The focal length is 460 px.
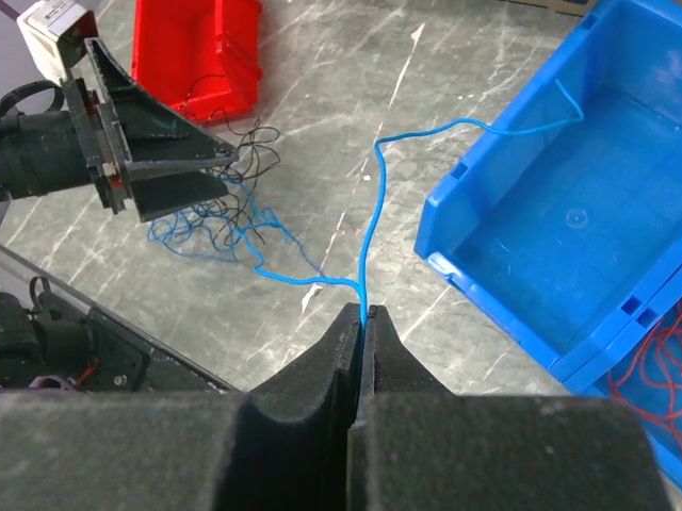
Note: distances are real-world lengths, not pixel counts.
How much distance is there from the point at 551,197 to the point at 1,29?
733mm

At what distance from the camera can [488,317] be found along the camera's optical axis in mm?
363

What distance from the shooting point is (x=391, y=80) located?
0.482 meters

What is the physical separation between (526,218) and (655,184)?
0.350ft

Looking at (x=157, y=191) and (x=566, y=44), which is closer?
(x=566, y=44)

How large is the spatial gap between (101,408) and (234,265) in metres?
0.498

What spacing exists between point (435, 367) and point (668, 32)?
311 mm

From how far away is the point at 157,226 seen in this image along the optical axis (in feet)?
1.899

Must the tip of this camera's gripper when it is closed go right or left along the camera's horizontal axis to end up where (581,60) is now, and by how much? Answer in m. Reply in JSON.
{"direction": "right", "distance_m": 0.166}

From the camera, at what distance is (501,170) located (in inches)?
14.21

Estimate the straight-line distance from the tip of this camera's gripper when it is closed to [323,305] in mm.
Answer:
324

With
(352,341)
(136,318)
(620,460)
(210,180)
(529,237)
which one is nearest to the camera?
(620,460)

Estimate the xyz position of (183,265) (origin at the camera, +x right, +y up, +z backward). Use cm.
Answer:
(-18.0, -1.2, -55.3)

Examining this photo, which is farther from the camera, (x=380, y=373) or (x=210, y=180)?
(x=210, y=180)

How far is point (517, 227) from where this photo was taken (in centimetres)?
40.1

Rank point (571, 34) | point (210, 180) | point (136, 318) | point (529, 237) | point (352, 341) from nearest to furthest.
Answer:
point (352, 341)
point (571, 34)
point (529, 237)
point (210, 180)
point (136, 318)

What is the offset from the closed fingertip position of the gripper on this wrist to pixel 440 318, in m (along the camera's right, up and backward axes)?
(0.084, -0.040, -0.270)

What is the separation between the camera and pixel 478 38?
44.9 cm

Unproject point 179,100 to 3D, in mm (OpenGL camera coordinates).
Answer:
(-193, 187, -572)

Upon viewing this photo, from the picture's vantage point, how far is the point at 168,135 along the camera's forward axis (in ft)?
1.154

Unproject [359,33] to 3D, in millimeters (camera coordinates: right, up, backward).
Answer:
(21, 245, -507)

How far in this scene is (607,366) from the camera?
0.881ft

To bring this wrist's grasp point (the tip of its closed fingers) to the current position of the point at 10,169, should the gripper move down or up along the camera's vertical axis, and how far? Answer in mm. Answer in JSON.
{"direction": "up", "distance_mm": 76}

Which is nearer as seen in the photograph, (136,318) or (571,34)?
(571,34)

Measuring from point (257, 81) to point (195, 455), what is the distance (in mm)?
563

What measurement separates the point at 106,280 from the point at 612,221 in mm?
570

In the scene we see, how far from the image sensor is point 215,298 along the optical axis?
0.526 metres
